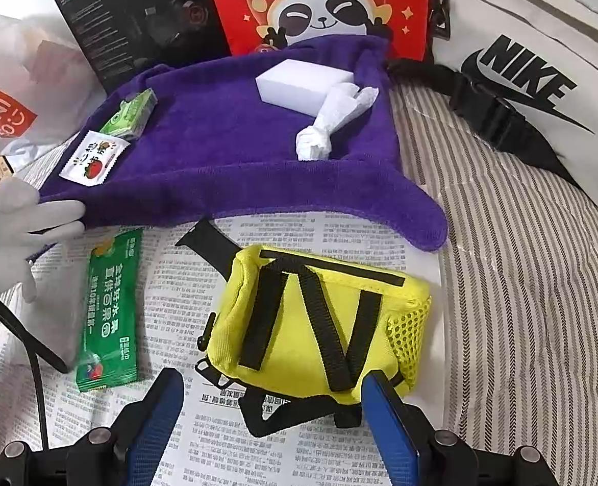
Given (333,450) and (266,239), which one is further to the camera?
(266,239)

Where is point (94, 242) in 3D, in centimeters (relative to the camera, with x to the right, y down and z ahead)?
(-17.7, -0.6, 23.4)

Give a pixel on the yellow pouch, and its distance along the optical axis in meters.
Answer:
[318,323], 0.145 meters

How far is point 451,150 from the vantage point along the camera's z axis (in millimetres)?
242

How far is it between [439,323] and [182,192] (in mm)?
186

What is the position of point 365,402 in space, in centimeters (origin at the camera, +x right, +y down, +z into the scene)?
(2.6, 5.8, 10.5)

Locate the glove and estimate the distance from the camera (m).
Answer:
(22, 237), 0.176 m

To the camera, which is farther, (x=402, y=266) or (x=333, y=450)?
(x=402, y=266)

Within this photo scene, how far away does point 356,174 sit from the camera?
0.185 meters

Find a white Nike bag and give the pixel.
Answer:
(547, 89)

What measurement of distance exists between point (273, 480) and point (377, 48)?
1.241 feet

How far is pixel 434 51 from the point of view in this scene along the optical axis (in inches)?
11.01

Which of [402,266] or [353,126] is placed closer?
[402,266]

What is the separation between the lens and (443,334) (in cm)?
15.3

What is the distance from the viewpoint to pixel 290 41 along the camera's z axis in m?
0.306

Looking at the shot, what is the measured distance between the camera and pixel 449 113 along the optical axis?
27.5cm

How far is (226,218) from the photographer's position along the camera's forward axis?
0.728 feet

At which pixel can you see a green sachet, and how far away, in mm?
(108, 313), 182 mm

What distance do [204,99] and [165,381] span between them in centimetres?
32.6

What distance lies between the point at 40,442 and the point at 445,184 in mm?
363

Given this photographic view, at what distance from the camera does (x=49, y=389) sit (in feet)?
0.523
